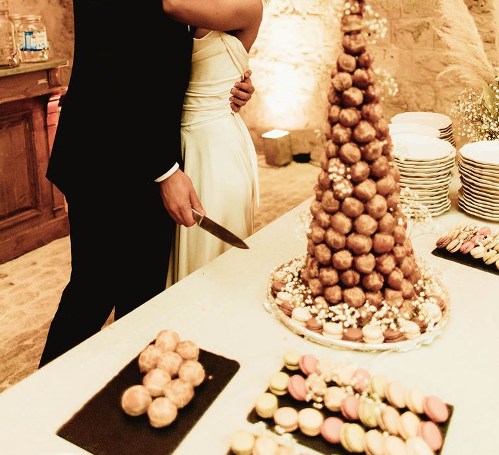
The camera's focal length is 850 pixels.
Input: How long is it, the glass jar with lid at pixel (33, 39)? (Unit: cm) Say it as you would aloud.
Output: twenty centimetres
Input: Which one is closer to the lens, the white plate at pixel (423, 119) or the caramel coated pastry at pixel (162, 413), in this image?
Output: the caramel coated pastry
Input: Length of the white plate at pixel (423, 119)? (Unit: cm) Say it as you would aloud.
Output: nineteen centimetres
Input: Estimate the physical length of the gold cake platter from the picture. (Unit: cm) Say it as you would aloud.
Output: thirty-six centimetres
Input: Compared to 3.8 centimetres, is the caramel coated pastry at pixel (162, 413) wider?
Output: yes
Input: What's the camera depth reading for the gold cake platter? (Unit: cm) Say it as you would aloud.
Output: one hundred sixty-five centimetres
